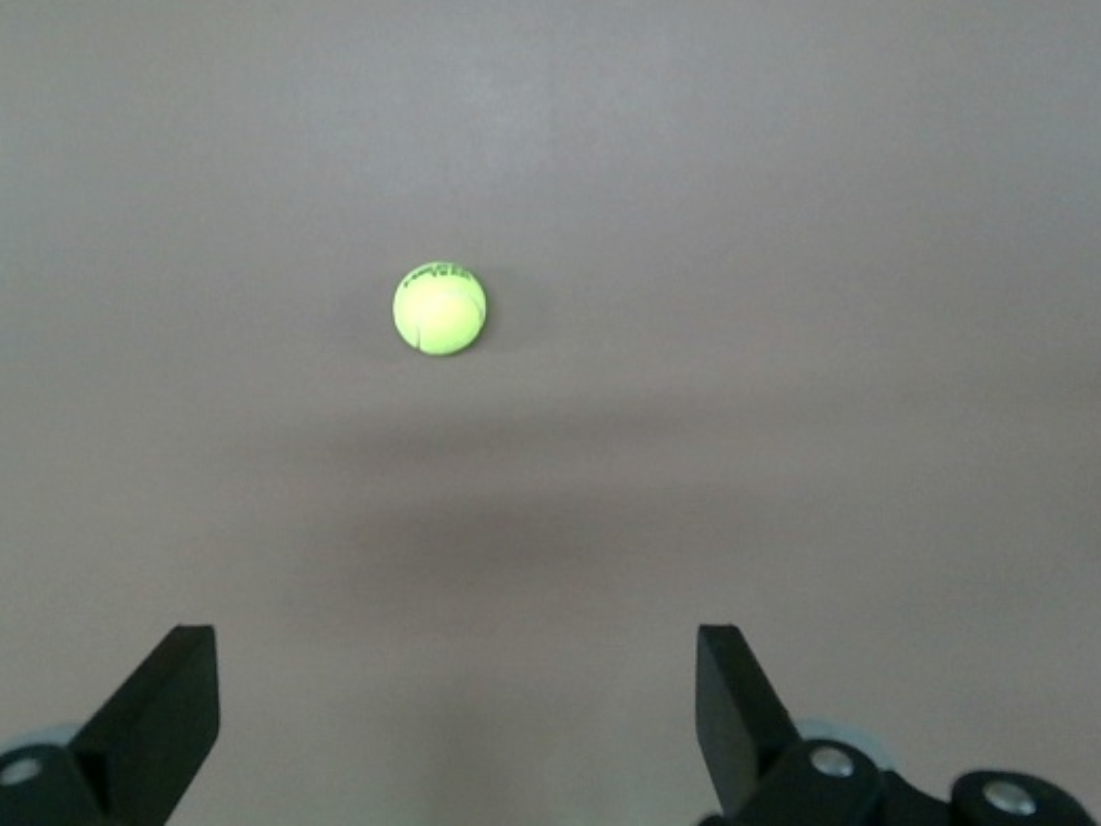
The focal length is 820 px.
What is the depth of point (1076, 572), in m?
0.636
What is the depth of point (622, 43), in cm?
59.4
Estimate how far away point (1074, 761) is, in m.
0.656
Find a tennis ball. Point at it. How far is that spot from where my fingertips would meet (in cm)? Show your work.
Where the fingertips would meet: pixel (459, 638), depth ≈ 16.4 cm
Tennis ball: pixel (442, 299), depth ≈ 56.9 cm
Forward = object depth − fingertip depth = 56.9 − 16.4 = 40.5 cm
Right of the fingertips ≈ -3.7 cm
Down from the fingertips ≈ -8.4 cm
Straight-line distance = √(forward² + right² + down²) = √(40.5² + (-3.7)² + (-8.4)²) = 41.5 cm
